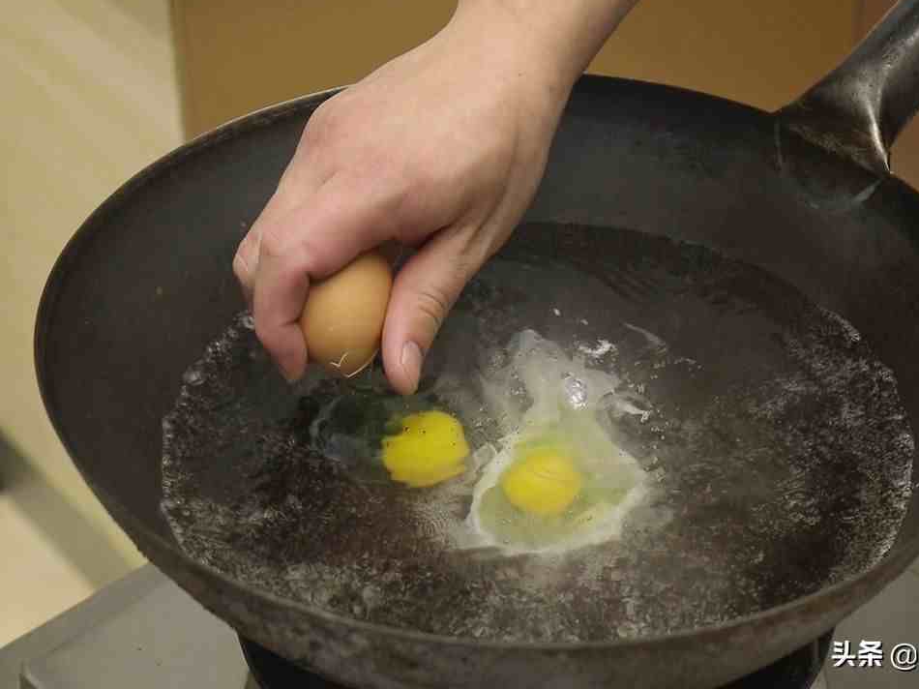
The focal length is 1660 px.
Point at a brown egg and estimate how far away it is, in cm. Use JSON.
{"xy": [348, 315], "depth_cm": 69.6}
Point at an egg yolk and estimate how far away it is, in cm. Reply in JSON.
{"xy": [426, 450], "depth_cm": 72.3}
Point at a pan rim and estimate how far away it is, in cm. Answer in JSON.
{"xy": [340, 622], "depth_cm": 55.2}
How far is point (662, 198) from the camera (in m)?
0.835
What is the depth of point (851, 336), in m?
0.776
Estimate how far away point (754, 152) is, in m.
0.815
